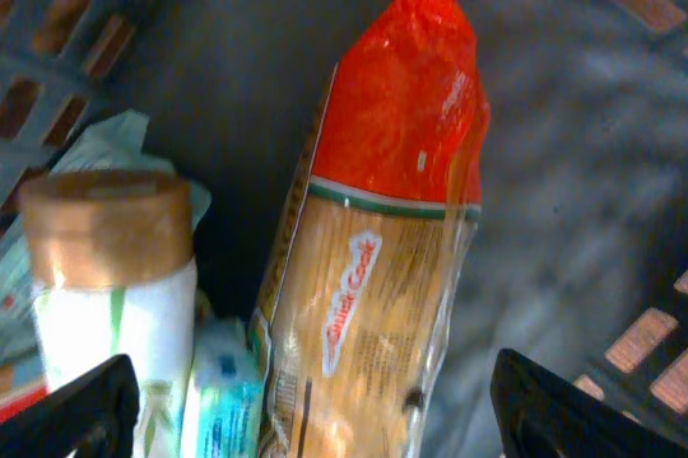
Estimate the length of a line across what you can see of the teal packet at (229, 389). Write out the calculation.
Physical span ≈ 2.4 cm
Opposite edges: (189, 385), (263, 394)
Span in the image = √((263 − 189)² + (394 − 385)²) = 75 px
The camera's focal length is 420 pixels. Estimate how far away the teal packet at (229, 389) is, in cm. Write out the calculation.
Depth = focal length × physical span ÷ span in the image = 420 × 2.4 ÷ 75 = 13.4 cm
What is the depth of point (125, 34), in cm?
17.5
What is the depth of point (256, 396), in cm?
13.7
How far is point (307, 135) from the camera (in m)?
0.188
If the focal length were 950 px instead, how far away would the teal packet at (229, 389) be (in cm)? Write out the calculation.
Depth = focal length × physical span ÷ span in the image = 950 × 2.4 ÷ 75 = 30.4 cm
